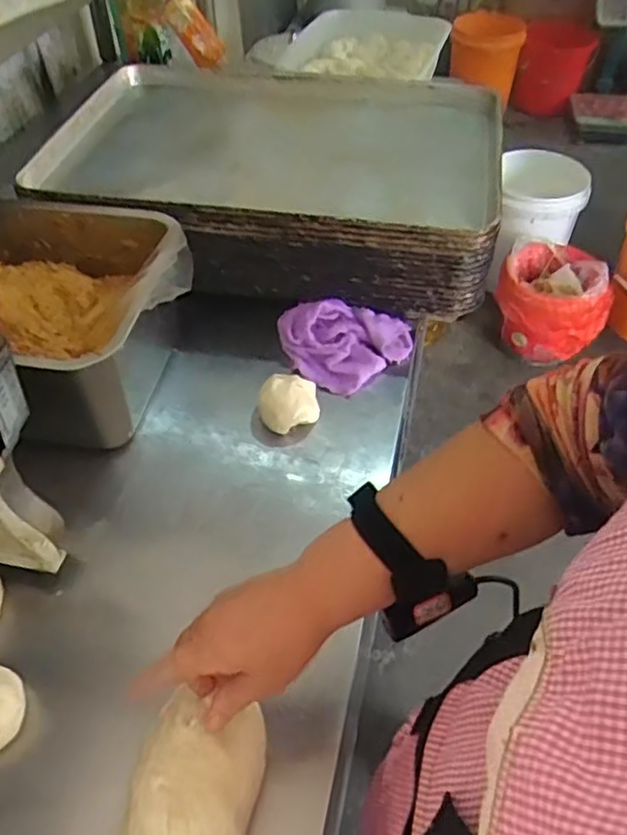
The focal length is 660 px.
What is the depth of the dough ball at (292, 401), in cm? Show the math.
Endpoints: (256, 406), (319, 406)
Real size ≈ 6.9 cm
Size in pixels = 319 - 256 = 63 px
Depth = focal length · real size / size in pixels = 660 · 6.9 / 63 = 72.3 cm
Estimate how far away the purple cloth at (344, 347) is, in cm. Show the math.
Endpoints: (281, 347), (413, 347)
Real size ≈ 15.9 cm
Size in pixels = 413 - 281 = 132 px
Depth = focal length · real size / size in pixels = 660 · 15.9 / 132 = 79.5 cm
